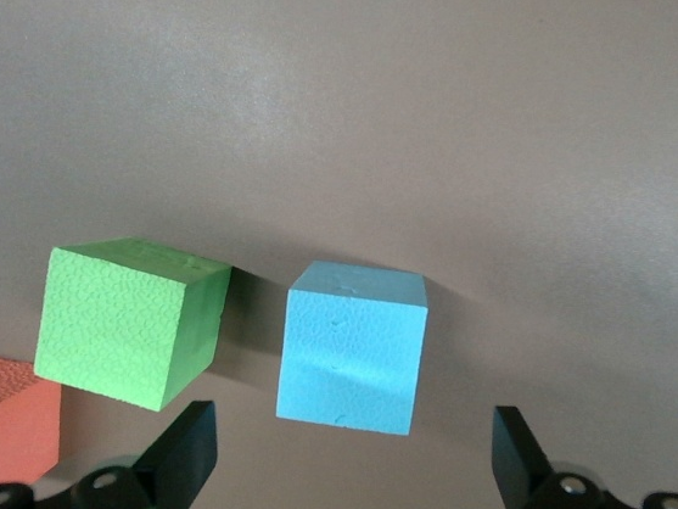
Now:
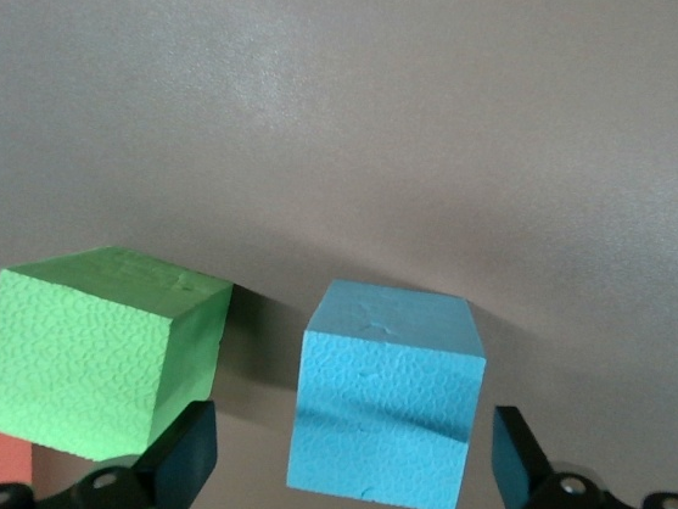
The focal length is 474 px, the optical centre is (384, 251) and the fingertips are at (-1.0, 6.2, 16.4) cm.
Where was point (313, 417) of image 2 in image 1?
[295, 358]
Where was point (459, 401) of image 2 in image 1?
[408, 342]
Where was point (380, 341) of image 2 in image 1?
[347, 296]
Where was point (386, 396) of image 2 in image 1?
[352, 340]
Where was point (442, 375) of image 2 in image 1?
[395, 322]
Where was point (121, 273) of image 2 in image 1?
[142, 254]
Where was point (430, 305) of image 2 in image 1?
[391, 277]
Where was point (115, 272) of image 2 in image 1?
[137, 254]
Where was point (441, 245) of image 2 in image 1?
[400, 230]
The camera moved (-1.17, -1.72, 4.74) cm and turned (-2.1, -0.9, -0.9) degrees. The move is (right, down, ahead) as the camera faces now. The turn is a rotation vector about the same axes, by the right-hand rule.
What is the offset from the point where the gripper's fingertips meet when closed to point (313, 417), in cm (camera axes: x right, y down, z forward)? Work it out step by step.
Match in image 1: (295, 358)
Lens distortion: small
Without the rotation = (295, 358) rotated by (2.1, 0.9, 0.9) degrees = (302, 338)
Parallax in y = 338 - 417 = -79 px
Pixels from centre = 338 - 251 = 87 px
Depth = (focal length · move down - pixels from centre · move ahead) / parallax = (474 · (-1.72) - 87 · 4.74) / (-79) = (-815.28 - 412.38) / (-79) = -1227.66 / (-79) = 15.5 cm
Right of the camera = (x - centre x) · depth / focal length = (313 - 384) · 15.5 / 474 = -2.3 cm
Down from the camera = (y - centre y) · depth / focal length = (417 - 251) · 15.5 / 474 = 5.4 cm
Offset = (right, down, depth) - fingertips = (-2.3, 5.4, 15.5) - (-1.0, 6.2, 16.4) = (-1.3, -0.8, -0.9) cm
Would closing now pinch that exact spot? yes
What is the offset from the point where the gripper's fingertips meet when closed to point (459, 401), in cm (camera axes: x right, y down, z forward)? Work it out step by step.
Match in image 1: (408, 342)
Lens distortion: small
Without the rotation = (408, 342) rotated by (2.1, 0.9, 0.9) degrees = (414, 325)
Parallax in y = 325 - 401 = -76 px
Pixels from centre = 325 - 251 = 74 px
Depth = (focal length · move down - pixels from centre · move ahead) / parallax = (474 · (-1.72) - 74 · 4.74) / (-76) = (-815.28 - 350.76) / (-76) = -1166.04 / (-76) = 15.3 cm
Right of the camera = (x - centre x) · depth / focal length = (459 - 384) · 15.3 / 474 = 2.4 cm
Down from the camera = (y - centre y) · depth / focal length = (401 - 251) · 15.3 / 474 = 4.8 cm
Offset = (right, down, depth) - fingertips = (2.4, 4.8, 15.3) - (-1.0, 6.2, 16.4) = (3.4, -1.4, -1.1) cm
Would closing now pinch that exact spot? maybe
